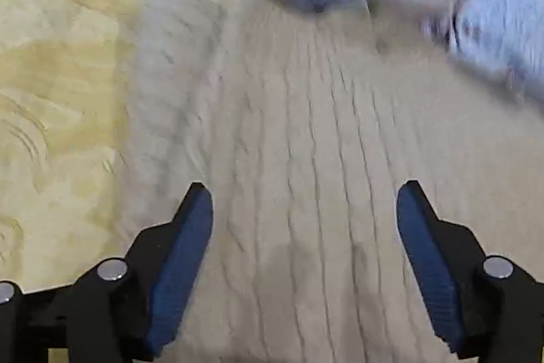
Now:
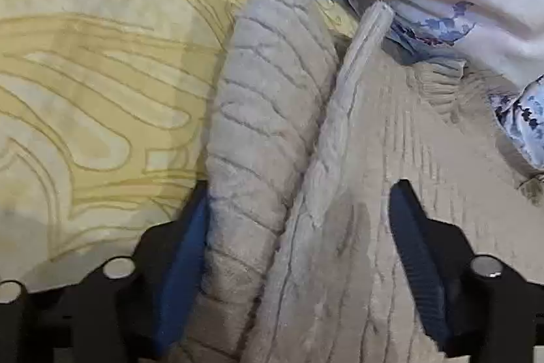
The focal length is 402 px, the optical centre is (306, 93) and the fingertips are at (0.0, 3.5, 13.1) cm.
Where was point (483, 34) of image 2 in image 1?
out of view
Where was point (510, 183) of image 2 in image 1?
[475, 95]
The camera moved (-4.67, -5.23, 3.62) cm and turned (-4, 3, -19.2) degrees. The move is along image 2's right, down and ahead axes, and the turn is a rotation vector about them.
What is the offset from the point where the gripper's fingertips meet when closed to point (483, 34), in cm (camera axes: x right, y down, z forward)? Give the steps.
Match in image 1: out of view, so can't triangulate
Depth by eye ≈ 22.1 cm
Right of the camera ≈ 10.5 cm
Down from the camera ≈ -3.5 cm
Offset = (right, down, depth) − fingertips = (10.5, -3.5, 22.1) − (0.0, 3.5, 13.1) = (10.5, -7.0, 9.0) cm
Between the fingers? no
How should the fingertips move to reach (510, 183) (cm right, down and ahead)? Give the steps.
Match in image 1: (475, 95)
Lens distortion: too large to triangulate
Depth by eye ≈ 30.9 cm
Right of the camera ≈ 17.6 cm
Down from the camera ≈ 7.8 cm
Offset = (right, down, depth) − fingertips = (17.6, 7.8, 30.9) − (0.0, 3.5, 13.1) = (17.6, 4.3, 17.8) cm
Between the fingers? no
